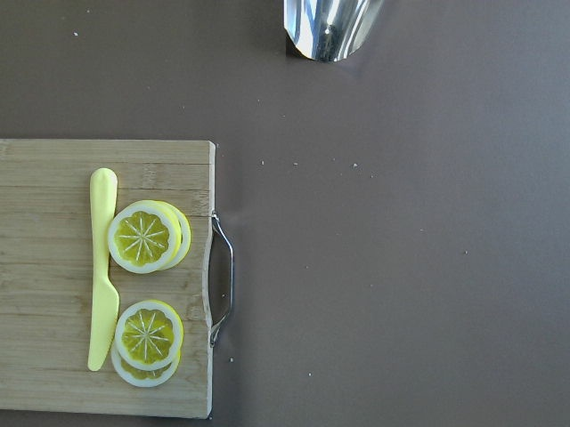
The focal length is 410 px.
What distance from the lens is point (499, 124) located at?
0.356 m

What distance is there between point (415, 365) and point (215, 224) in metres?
0.214

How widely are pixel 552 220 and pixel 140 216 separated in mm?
351

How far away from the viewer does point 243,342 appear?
1.200ft

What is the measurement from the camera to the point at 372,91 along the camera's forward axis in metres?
0.361

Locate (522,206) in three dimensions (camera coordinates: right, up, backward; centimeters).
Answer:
(20.4, 0.5, -35.6)

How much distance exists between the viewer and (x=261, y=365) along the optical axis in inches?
14.37

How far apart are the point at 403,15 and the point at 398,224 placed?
18.3cm

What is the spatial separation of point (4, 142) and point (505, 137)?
0.437 m

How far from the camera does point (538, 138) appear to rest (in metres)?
0.355

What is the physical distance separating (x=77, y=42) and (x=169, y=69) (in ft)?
0.294

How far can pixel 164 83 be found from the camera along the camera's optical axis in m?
0.369

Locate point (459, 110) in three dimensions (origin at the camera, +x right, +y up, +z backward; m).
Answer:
(0.150, 0.088, -0.358)

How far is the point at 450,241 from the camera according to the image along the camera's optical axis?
1.176 ft

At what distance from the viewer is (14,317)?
0.359 m

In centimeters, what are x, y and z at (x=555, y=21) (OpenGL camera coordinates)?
(23.3, 16.5, -35.4)

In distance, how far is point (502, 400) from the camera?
0.356 m

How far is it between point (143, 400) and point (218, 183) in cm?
19.9
